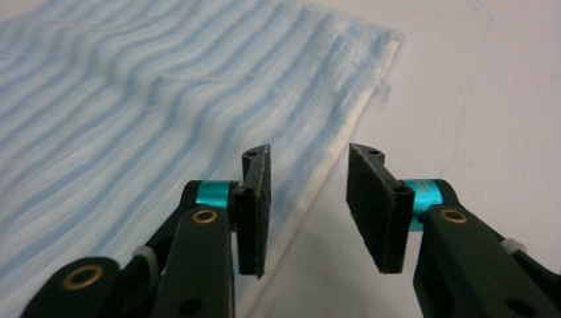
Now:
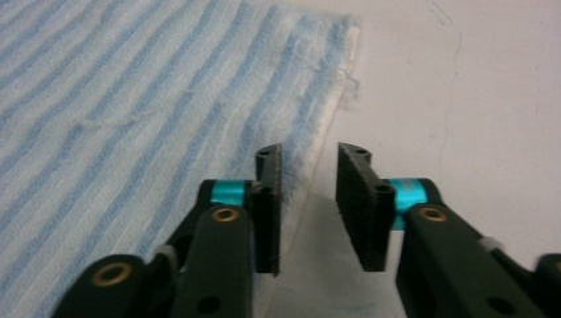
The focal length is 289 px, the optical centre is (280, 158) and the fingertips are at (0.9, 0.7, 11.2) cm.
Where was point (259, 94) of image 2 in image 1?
[305, 86]
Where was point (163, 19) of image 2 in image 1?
[238, 15]
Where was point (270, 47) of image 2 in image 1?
[320, 44]
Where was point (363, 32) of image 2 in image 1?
[402, 45]
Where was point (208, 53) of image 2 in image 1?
[269, 47]
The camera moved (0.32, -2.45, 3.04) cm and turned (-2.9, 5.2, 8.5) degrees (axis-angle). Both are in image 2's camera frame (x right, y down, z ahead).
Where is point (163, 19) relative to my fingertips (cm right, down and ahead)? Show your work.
Match in image 1: (238, 15)
Lens distortion: small
Without the rotation = (238, 15) rotated by (2.9, -5.2, -8.5) degrees = (186, 3)
Disparity in x = 186 - 163 = 23 px
Pixels from centre = 186 - 280 = -94 px
Depth = (focal length × move right - pixels from centre × move ahead) / disparity = (289 × 0.32 - (-94) × 3.04) / 23 = (92.48 - (-285.76)) / 23 = 378.24 / 23 = 16.4 cm
Right of the camera = (x - centre x) × depth / focal length = (163 - 280) × 16.4 / 289 = -6.6 cm
Down from the camera = (y - centre y) × depth / focal length = (19 - 158) × 16.4 / 289 = -7.9 cm
From the fingertips = (right, down, depth) - fingertips = (-6.6, -7.9, 16.4) - (0.9, 0.7, 11.2) = (-7.5, -8.6, 5.2) cm
Would closing now pinch that exact spot? no
